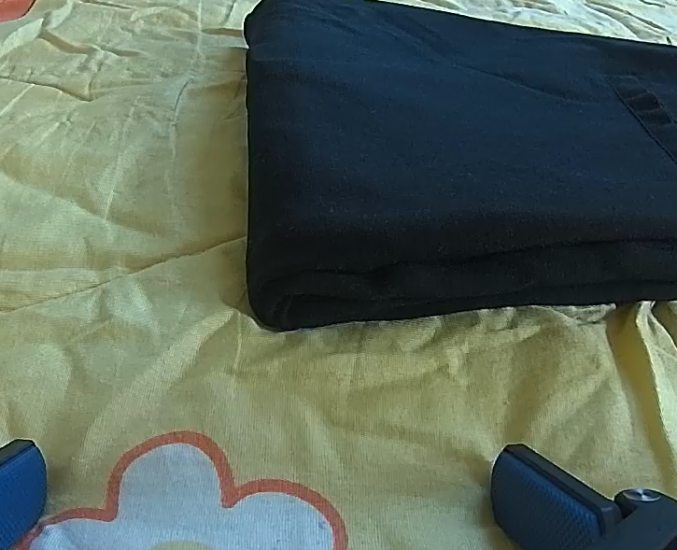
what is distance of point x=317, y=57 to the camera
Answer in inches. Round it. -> Around 10 in
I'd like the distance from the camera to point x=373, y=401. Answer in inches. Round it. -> Around 6 in
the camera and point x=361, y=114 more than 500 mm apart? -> No
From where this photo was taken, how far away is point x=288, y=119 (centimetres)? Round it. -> Around 22 cm
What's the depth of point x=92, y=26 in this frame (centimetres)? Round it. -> Around 37 cm
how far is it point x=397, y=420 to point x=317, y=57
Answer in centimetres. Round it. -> Around 16 cm
